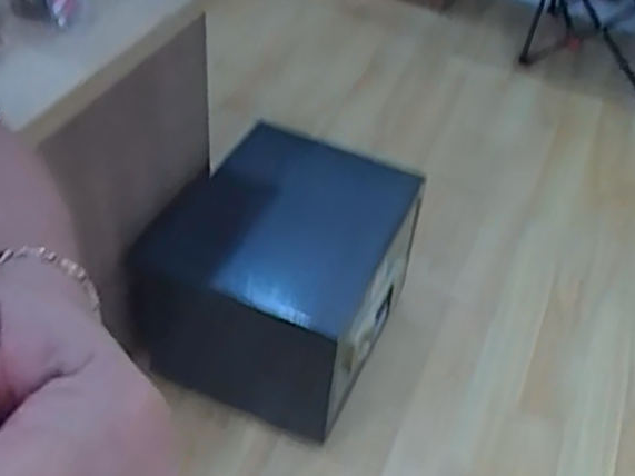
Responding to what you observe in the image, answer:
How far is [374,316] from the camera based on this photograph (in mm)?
1359

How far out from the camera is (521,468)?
1.377 meters

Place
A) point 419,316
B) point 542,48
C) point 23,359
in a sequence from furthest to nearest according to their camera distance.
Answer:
point 542,48
point 419,316
point 23,359

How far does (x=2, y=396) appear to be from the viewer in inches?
6.67

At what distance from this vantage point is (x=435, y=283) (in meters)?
1.822

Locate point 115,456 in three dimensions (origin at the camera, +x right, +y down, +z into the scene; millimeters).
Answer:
(-41, 44, 158)

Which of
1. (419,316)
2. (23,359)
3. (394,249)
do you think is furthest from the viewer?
(419,316)

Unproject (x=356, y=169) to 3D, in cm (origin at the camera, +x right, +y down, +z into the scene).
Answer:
(7.0, -12.2, 139.2)

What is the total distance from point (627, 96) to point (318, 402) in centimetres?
148.7

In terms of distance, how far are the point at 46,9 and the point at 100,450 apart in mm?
906

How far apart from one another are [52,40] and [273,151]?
54.3cm

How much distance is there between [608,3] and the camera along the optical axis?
2.206 metres

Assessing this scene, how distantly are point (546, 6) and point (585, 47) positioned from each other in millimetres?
371

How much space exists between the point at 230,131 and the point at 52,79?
0.514m

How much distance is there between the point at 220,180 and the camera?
4.825ft

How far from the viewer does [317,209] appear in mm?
1404

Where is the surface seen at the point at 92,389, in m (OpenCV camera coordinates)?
(-0.046, 0.031, 0.161)

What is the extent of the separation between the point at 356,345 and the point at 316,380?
0.371ft

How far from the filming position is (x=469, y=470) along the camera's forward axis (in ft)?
4.599

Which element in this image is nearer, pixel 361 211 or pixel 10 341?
pixel 10 341

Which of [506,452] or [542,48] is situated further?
[542,48]

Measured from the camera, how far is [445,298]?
180.7cm

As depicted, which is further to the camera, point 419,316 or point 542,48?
point 542,48
